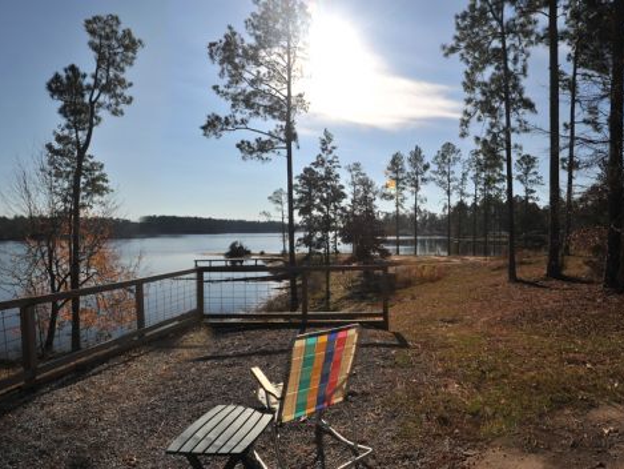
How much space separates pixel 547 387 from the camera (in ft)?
16.6

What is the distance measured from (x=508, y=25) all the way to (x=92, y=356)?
15.8 metres

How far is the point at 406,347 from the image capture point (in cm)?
726

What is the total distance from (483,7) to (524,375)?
1409cm

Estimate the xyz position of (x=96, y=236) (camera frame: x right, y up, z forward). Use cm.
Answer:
(-935, -9, 1966)

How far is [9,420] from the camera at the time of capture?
437 cm

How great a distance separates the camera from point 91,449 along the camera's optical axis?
3.81m

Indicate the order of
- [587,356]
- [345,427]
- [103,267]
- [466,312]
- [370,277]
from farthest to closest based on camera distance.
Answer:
[370,277] → [103,267] → [466,312] → [587,356] → [345,427]

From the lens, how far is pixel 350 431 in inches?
165

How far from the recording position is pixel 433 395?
503 cm

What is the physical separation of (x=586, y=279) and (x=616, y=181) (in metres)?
4.51

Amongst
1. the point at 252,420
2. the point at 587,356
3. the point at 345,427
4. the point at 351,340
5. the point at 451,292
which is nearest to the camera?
the point at 252,420

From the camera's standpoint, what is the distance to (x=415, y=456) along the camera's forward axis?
3.69m

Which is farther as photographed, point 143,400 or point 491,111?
point 491,111

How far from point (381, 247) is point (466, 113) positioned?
16.7 m

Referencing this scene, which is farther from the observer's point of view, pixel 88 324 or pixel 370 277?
pixel 370 277

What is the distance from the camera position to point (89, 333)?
70.7 ft

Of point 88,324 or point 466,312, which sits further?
point 88,324

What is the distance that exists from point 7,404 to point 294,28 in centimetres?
1563

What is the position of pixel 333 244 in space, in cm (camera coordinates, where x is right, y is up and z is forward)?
(163, -79, 3699)

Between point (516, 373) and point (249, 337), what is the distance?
423cm

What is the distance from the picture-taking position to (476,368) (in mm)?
5928

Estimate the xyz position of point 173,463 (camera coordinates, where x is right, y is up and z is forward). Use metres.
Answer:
(-1.08, -1.78, 3.57)
